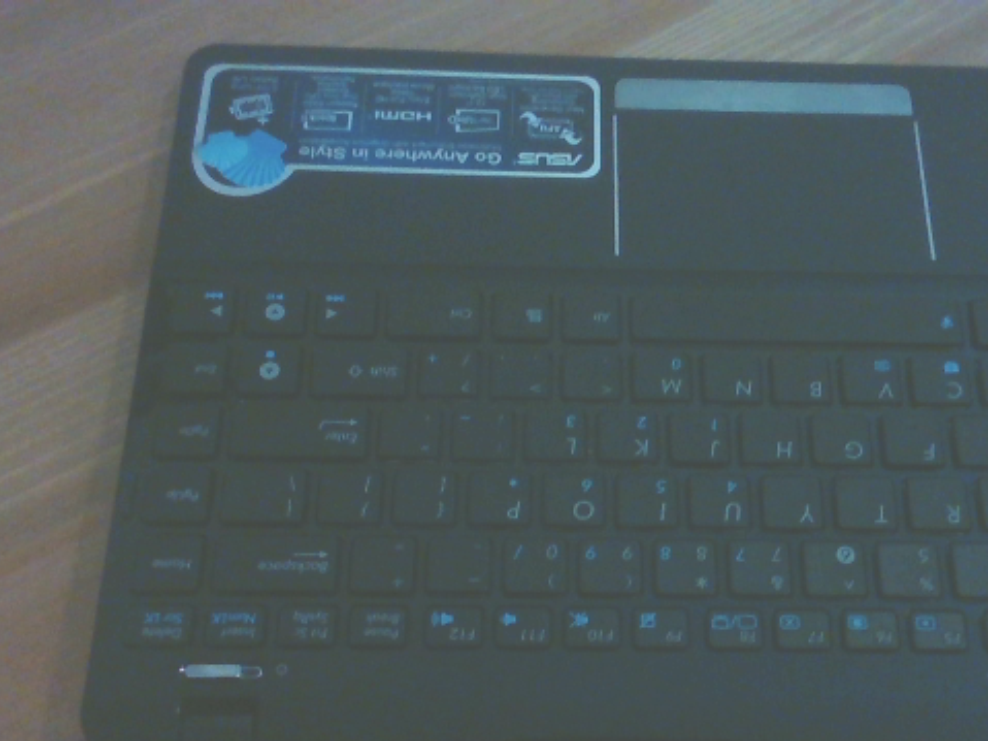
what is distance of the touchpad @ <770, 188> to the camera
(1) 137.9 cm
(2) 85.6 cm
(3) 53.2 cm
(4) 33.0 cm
4
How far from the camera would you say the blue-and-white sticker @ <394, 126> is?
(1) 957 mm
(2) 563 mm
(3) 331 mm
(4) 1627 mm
3
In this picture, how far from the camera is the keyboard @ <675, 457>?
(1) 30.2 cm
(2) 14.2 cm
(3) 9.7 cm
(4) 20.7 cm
1
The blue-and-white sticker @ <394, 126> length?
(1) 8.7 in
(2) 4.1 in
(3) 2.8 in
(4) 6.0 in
2
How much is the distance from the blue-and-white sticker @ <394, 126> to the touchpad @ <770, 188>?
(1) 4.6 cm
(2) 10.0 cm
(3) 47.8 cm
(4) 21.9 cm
2
